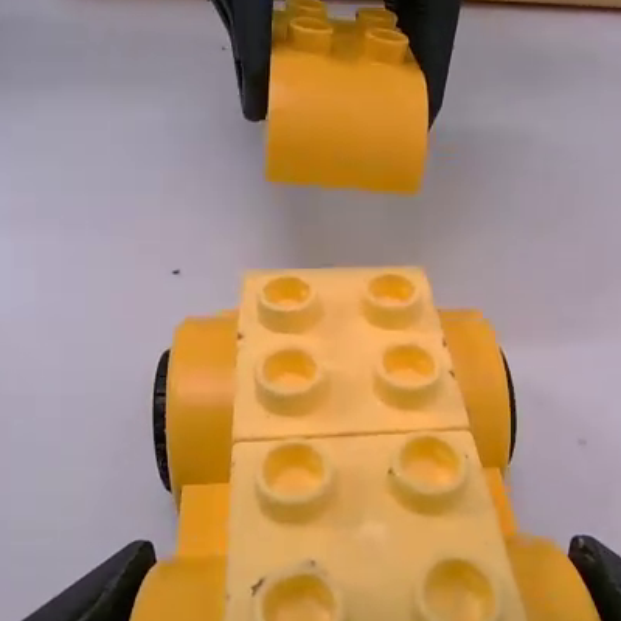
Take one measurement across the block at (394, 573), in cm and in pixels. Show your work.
Physical span: about 3.2 cm
Edges: (227, 573), (511, 573)
Span in the image = 511 - 227 = 284 px
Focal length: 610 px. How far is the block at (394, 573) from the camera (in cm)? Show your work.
Distance = focal length * physical span / span in the image = 610 * 3.2 / 284 = 6.9 cm
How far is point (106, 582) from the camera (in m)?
0.078
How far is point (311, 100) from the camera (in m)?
0.119
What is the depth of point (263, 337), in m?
0.093
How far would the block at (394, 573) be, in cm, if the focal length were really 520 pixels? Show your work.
Distance = focal length * physical span / span in the image = 520 * 3.2 / 284 = 5.9 cm
